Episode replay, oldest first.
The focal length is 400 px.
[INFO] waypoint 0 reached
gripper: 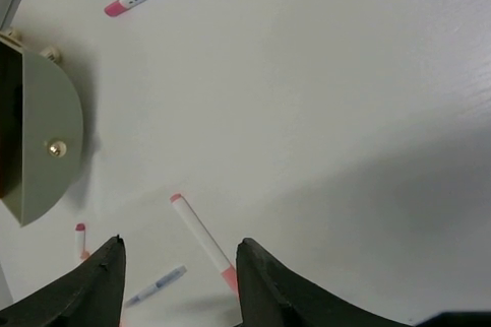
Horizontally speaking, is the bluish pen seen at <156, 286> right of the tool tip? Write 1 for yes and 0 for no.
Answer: 0
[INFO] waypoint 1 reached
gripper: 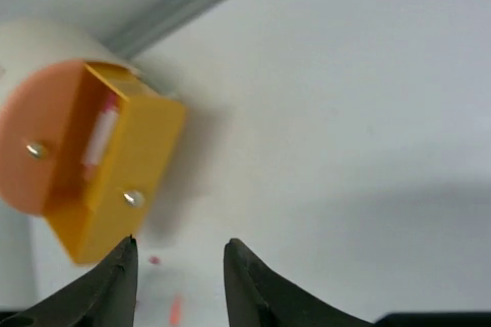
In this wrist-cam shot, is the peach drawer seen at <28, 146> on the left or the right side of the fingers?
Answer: left
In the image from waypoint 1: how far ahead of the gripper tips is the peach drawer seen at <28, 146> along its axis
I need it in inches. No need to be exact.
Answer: 10 inches
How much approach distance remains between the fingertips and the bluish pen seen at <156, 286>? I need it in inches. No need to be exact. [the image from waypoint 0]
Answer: 6 inches
